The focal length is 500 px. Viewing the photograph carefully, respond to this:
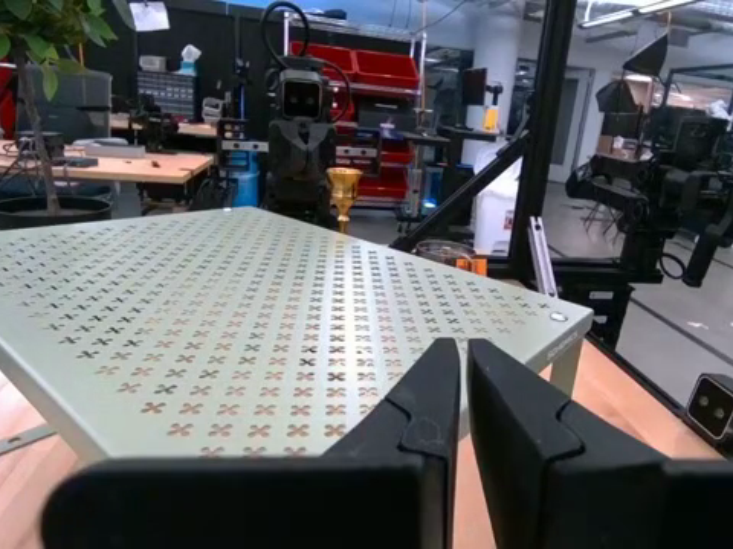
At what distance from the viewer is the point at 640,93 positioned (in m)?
4.114

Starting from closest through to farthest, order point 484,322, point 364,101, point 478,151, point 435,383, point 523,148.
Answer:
point 435,383
point 484,322
point 523,148
point 478,151
point 364,101

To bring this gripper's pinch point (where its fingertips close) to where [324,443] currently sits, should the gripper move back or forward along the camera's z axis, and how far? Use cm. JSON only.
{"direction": "forward", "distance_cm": 3.6}

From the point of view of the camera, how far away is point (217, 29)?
473.7cm

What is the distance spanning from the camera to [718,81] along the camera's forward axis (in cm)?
419.1

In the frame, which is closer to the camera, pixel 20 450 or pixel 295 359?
pixel 295 359

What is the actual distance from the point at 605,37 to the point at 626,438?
5.426m

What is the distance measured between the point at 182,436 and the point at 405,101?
4.733 meters

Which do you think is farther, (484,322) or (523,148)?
(523,148)

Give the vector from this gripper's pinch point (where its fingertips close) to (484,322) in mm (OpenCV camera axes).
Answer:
(36, 3, 129)

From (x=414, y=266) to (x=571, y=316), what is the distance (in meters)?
0.105

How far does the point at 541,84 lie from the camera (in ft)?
2.335

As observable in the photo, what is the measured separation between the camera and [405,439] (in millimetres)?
63

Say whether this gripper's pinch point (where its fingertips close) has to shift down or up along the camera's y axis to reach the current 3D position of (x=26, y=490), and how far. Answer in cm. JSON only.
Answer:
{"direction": "down", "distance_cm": 11.3}

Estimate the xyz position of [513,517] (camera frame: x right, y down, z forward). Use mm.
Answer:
(22, 36, 70)

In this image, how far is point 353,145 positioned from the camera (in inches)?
24.70

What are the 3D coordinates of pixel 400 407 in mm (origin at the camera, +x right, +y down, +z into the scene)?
(5, 20, 72)

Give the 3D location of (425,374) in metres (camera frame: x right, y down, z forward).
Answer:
(0.010, 0.017, 0.084)

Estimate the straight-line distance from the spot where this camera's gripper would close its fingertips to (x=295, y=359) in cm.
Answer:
9.7

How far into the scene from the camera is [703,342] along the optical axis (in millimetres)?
2676

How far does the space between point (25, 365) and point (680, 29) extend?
5.569 m

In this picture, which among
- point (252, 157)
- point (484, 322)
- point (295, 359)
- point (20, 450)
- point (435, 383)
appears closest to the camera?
point (435, 383)

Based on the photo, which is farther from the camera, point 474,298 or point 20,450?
point 20,450

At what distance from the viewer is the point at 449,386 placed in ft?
0.260

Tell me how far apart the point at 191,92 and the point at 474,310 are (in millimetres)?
5187

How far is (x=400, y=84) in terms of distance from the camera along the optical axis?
452.5 centimetres

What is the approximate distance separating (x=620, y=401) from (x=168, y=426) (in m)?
0.447
